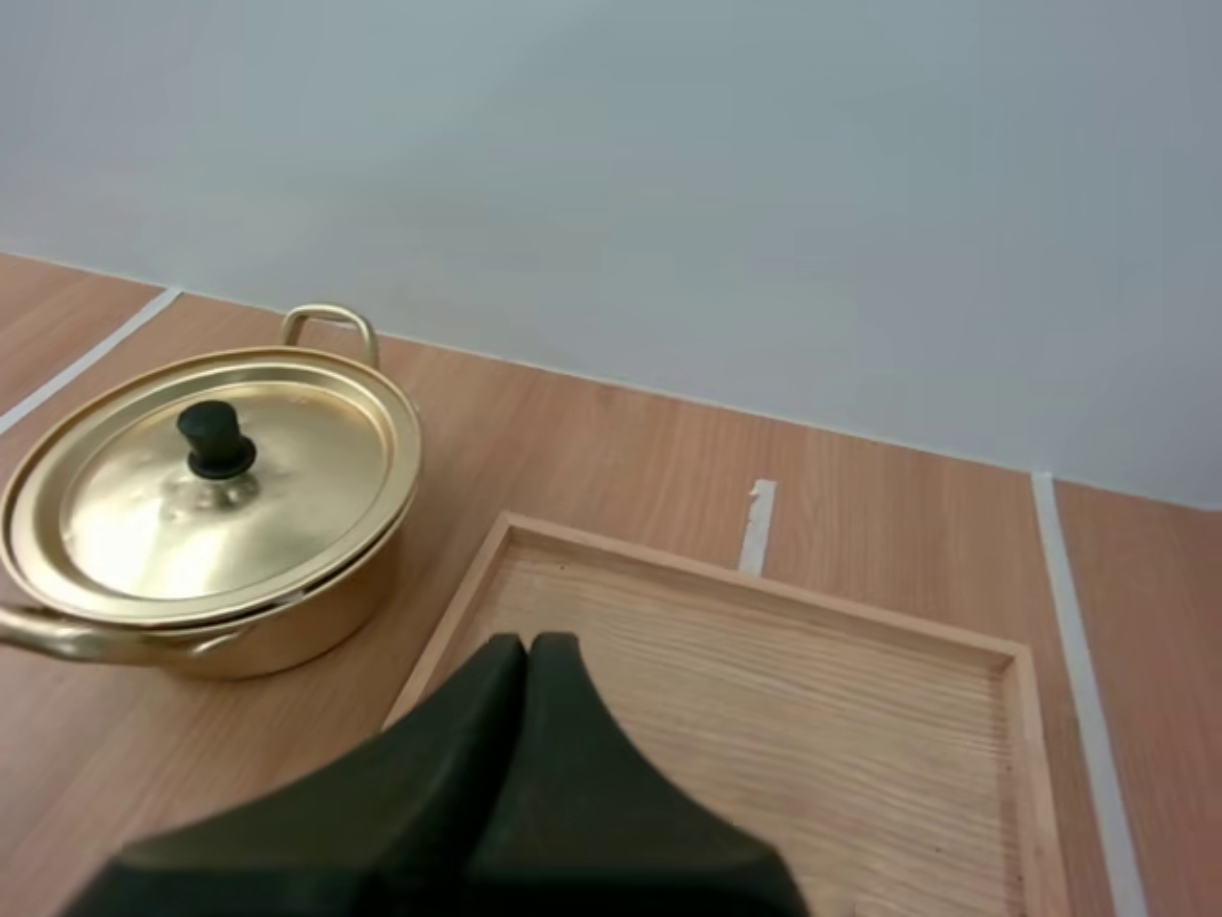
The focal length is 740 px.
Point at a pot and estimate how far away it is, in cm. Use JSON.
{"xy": [201, 526], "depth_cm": 29.8}
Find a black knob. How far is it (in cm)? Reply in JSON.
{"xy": [222, 453], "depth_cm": 30.9}
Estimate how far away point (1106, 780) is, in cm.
31.7
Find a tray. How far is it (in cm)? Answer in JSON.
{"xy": [863, 736], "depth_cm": 31.8}
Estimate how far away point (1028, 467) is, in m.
0.453
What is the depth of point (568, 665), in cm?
10.5
